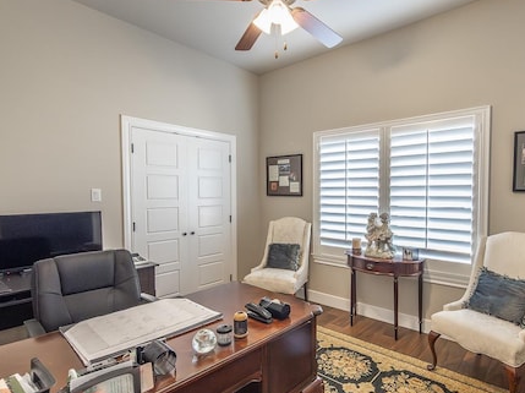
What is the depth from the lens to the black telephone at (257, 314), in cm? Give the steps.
Edges: (245, 307), (272, 318)
Real span parallel to the image plane ≈ 14.3 cm
Apparent span = √((272 − 245)² + (318 − 307)²) = 29 px
Focal length ≈ 340 px
Depth = focal length × real span ÷ apparent span = 340 × 14.3 ÷ 29 = 167.7 cm
